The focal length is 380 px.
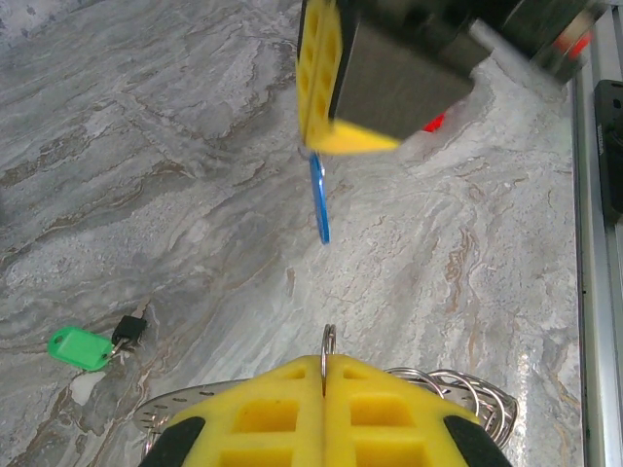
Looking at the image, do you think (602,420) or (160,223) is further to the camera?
(160,223)

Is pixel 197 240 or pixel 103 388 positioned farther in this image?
pixel 197 240

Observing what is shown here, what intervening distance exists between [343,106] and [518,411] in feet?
0.67

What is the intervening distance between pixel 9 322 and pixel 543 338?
1.213 feet

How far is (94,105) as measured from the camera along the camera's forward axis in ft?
1.40

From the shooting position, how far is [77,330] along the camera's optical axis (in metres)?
0.26

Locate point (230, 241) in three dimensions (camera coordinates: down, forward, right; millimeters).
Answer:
(6, 306, -69)

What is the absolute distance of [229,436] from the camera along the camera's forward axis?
5.9 centimetres

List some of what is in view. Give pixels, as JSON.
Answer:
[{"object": "silvery keyring", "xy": [330, 339]}]

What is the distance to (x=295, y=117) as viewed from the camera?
39.9 centimetres

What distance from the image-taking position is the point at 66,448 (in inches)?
8.70

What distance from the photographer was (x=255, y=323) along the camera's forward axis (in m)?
0.26

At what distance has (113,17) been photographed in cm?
56.2

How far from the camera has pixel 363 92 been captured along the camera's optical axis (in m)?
0.13

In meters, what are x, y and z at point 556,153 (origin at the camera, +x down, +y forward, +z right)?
(-0.075, 0.352, 0.223)

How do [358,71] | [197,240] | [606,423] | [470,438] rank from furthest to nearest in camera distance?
1. [197,240]
2. [606,423]
3. [358,71]
4. [470,438]

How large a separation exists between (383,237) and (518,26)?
208mm

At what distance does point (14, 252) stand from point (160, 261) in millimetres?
125
